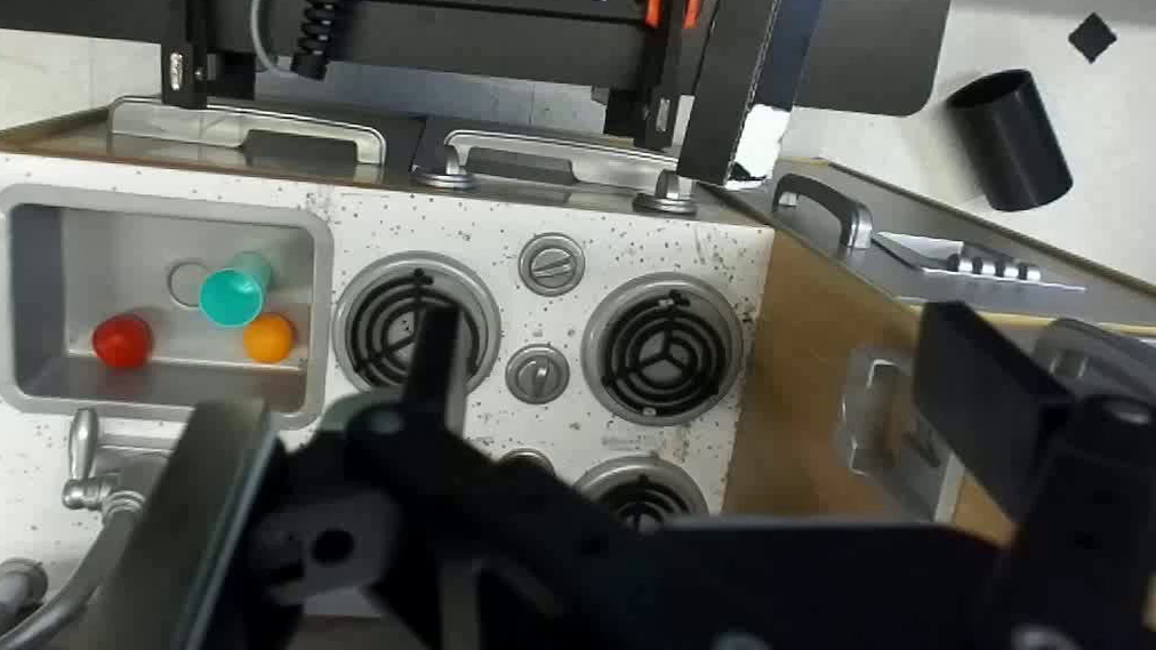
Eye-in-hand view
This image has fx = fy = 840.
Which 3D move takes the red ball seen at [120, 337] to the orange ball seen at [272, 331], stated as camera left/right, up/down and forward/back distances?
0.121 meters to the right, 0.004 meters up and 0.008 meters forward
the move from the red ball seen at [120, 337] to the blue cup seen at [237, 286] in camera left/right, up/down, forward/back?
0.111 meters to the right, 0.044 meters up and 0.043 meters back
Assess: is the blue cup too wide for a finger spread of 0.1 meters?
no
